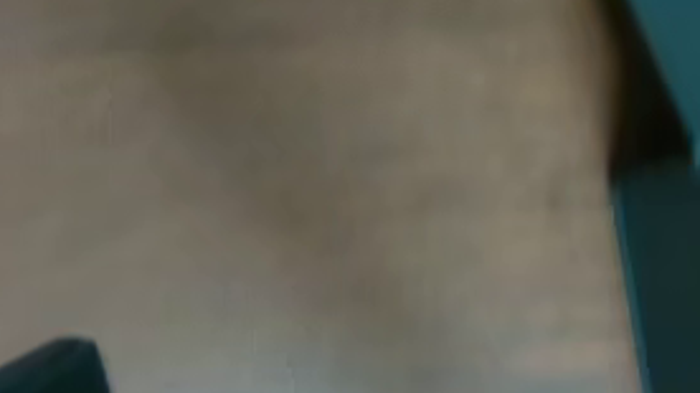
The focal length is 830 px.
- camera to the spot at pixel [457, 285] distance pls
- That's 31.1 centimeters.
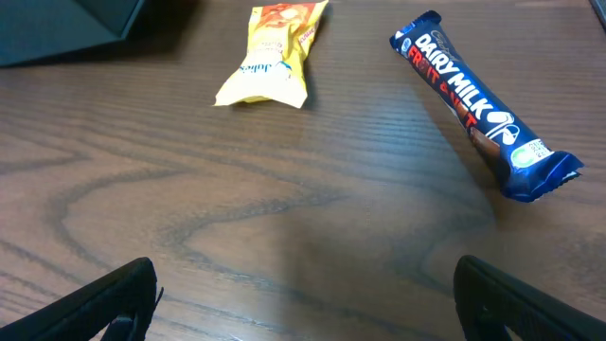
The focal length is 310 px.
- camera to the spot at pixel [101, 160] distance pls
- That's 22.9 centimeters.
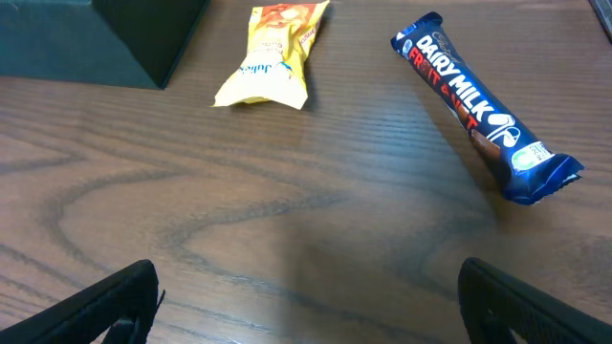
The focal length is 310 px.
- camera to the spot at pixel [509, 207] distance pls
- That's 17.6 centimeters.
